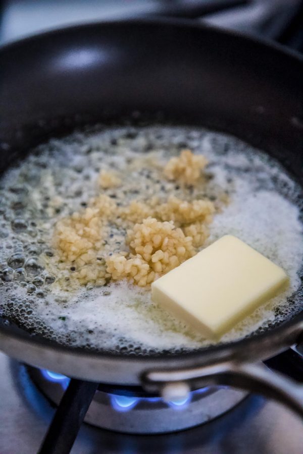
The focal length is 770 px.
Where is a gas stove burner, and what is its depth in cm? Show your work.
Position in the image: (142, 406)
Edges: (35, 383), (238, 403)
Size in pixels = sqrt((238 - 35)^2 + (403 - 383)^2) = 204 px
True size: about 9.5 cm
Distance = focal length * true size / size in pixels = 770 * 9.5 / 204 = 35.9 cm
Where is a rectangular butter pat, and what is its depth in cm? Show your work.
Position in the image: (219, 286)
Edges: (158, 303), (281, 268)
Size in pixels = sqrt((281 - 158)^2 + (303 - 268)^2) = 128 px
True size: about 5.9 cm
Distance = focal length * true size / size in pixels = 770 * 5.9 / 128 = 35.5 cm
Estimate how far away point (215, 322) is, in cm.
34.2
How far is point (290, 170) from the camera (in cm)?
44.2
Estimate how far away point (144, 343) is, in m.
0.351
